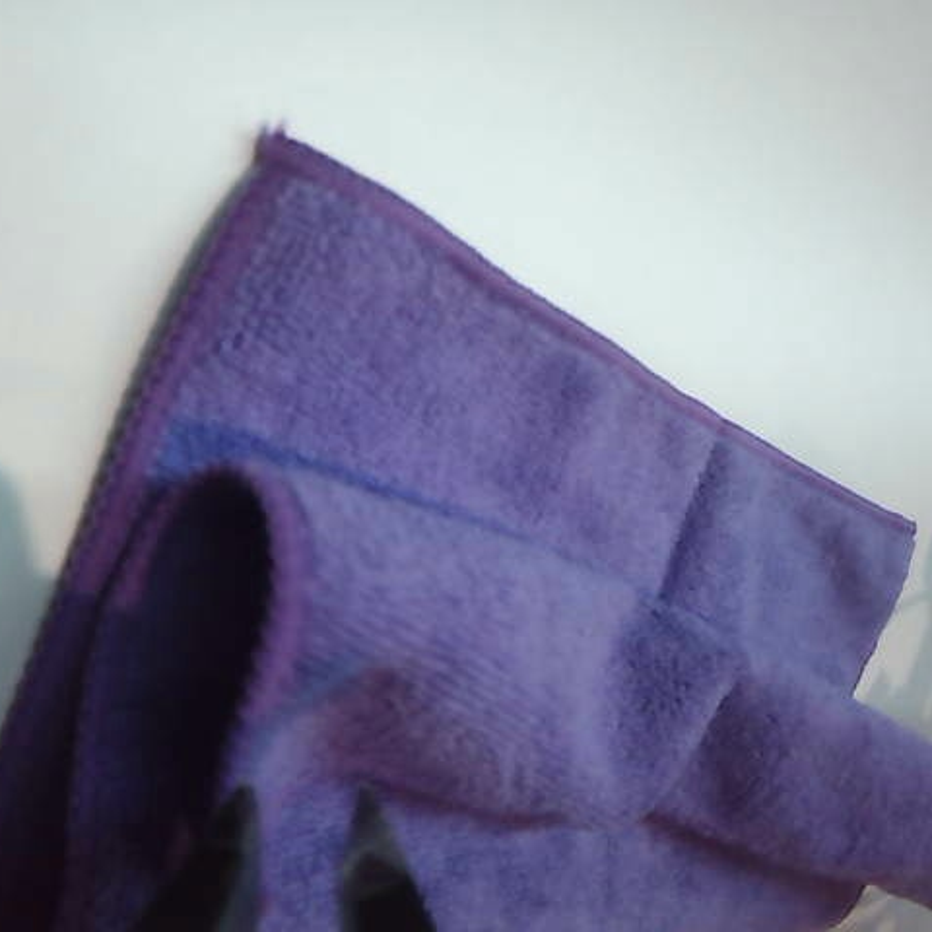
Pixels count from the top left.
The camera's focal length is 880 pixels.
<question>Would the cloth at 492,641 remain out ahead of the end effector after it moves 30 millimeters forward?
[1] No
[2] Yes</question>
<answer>[2] Yes</answer>
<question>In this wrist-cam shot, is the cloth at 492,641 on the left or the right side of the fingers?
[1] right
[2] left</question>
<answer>[1] right</answer>
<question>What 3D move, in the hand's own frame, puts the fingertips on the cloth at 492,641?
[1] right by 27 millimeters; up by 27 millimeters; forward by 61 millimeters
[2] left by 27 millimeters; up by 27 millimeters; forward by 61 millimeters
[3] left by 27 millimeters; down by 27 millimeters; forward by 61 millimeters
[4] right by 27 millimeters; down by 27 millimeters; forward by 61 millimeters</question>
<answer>[4] right by 27 millimeters; down by 27 millimeters; forward by 61 millimeters</answer>
